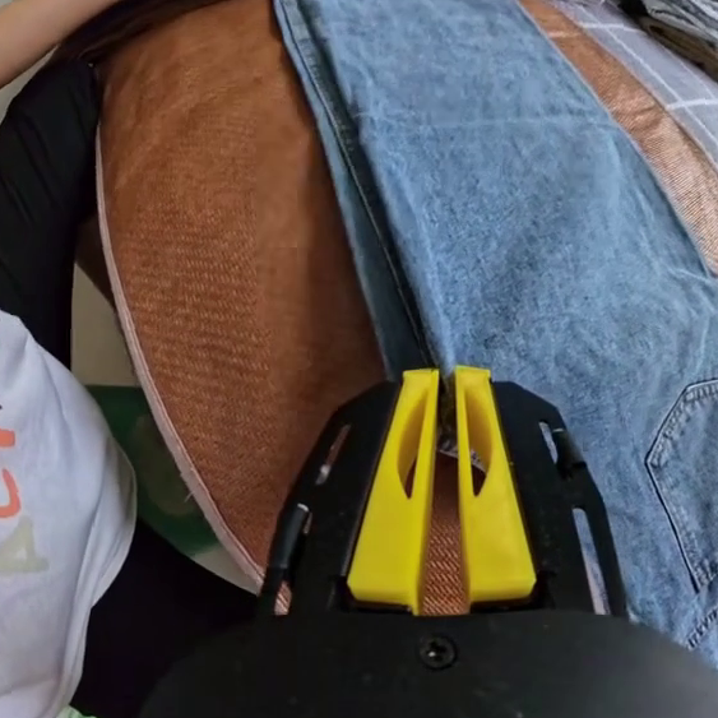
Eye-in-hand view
> Could you work out the distance between point (x=301, y=80) and point (x=250, y=643) (inches)?
about 18.9 inches
> Say the depth of point (x=707, y=211). Use inches.
about 13.5 inches
> Under 30 inches from the camera, point (x=301, y=80)? (yes/no)
yes
> Which of point (x=250, y=643) and point (x=680, y=202) is the camera farther from?
point (x=680, y=202)
> Length of the straight line joining point (x=278, y=487) and point (x=250, y=555) (inches)?
about 2.7 inches
> Length of the straight line joining point (x=680, y=202) and point (x=301, y=219) (inches)?
about 20.3 inches
> What's the z-distance of point (x=250, y=555) from the camera (inches)?
about 10.8 inches
